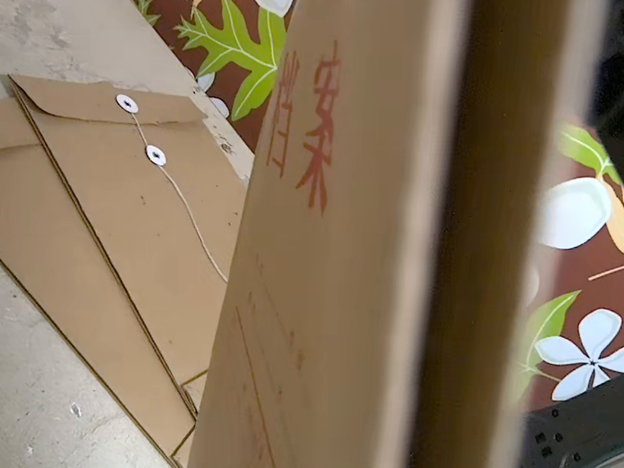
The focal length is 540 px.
### Report the point-to-point distance between the surface at (71, 379) and the surface at (200, 136).
It comes to 346 mm.

### The surface at (16, 350) or the surface at (23, 127): which one is nearer the camera?
The surface at (16, 350) is the nearer one.

### Give me the range from the camera to the surface at (200, 136).
Roughly 649 mm from the viewpoint.

### i need the depth for the surface at (71, 379)
It's roughly 370 mm from the lens.

### For the surface at (211, 68) and the surface at (197, 109), which is farther from the camera?
It's the surface at (211, 68).

